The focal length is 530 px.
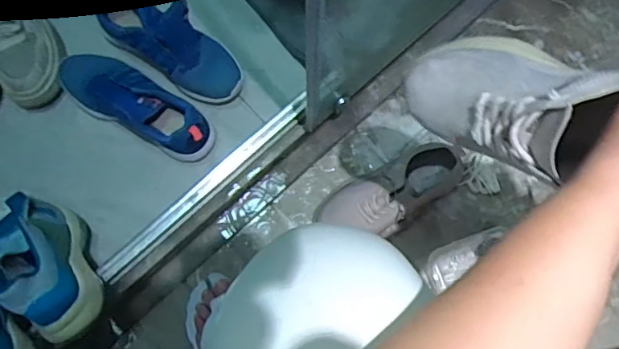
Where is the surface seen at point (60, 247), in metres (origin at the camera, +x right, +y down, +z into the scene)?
(-0.330, 0.096, 0.708)

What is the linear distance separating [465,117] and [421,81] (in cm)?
5.2

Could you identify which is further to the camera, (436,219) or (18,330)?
(436,219)

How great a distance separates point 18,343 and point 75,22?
55.7 cm

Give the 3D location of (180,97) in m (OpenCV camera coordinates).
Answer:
(-0.206, -0.122, 0.851)

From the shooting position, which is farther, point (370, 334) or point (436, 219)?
point (436, 219)

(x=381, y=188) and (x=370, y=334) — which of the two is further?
(x=381, y=188)

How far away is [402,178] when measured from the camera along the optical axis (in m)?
0.788

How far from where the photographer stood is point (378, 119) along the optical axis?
89.5 cm

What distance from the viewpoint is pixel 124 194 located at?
2.913 feet

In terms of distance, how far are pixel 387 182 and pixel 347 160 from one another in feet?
0.386

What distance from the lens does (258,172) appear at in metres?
0.875

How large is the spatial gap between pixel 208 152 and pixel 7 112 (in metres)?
0.352

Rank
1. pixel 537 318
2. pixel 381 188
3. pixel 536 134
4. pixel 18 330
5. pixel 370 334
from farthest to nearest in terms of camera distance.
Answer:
pixel 381 188
pixel 18 330
pixel 536 134
pixel 370 334
pixel 537 318

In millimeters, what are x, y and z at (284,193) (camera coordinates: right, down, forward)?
(-41, 32, 891)

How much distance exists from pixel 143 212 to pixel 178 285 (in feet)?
0.465

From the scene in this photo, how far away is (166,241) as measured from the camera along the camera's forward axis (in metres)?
0.824

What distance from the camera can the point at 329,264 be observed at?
1.124ft

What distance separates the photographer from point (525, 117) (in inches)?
14.99

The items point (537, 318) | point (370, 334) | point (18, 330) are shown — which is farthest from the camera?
point (18, 330)

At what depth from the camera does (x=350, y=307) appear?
330mm

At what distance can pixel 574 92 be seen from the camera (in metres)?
0.356

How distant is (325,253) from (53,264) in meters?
0.470
